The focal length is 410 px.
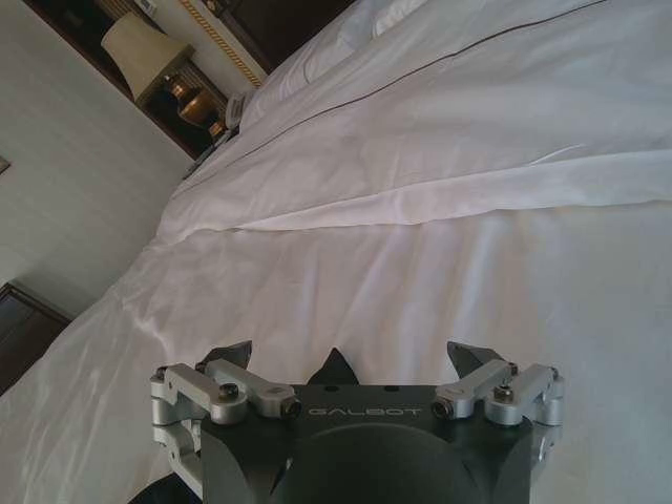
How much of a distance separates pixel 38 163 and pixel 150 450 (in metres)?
3.181

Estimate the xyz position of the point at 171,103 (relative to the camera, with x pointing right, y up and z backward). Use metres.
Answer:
(-1.261, 1.194, -3.217)

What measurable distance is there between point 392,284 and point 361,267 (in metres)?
0.050

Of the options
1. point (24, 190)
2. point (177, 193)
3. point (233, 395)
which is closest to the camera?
point (233, 395)

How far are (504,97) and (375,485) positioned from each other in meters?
0.314

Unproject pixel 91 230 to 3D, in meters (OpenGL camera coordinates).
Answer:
(-1.796, 0.184, -3.056)

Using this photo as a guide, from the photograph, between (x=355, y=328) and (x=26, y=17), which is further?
(x=26, y=17)

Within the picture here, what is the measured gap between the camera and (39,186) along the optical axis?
9.426 feet

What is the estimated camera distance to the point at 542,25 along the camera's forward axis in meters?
0.345

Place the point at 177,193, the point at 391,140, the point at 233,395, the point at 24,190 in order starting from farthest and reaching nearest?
the point at 24,190
the point at 177,193
the point at 391,140
the point at 233,395

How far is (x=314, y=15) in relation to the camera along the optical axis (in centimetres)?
158.1

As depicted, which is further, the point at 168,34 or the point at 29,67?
the point at 29,67

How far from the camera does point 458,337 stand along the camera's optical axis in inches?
10.29

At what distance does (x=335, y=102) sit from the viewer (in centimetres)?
61.3

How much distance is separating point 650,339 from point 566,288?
0.050 meters

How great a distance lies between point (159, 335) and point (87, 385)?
0.206m

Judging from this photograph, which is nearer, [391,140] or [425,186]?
[425,186]

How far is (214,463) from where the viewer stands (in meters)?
0.110

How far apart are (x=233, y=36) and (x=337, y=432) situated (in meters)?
2.096

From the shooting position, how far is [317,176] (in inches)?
20.59

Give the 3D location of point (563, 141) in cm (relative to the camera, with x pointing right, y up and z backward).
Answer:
(14.6, 7.2, -25.8)

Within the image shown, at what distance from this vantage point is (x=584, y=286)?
223 millimetres

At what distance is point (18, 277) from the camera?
2.808 m
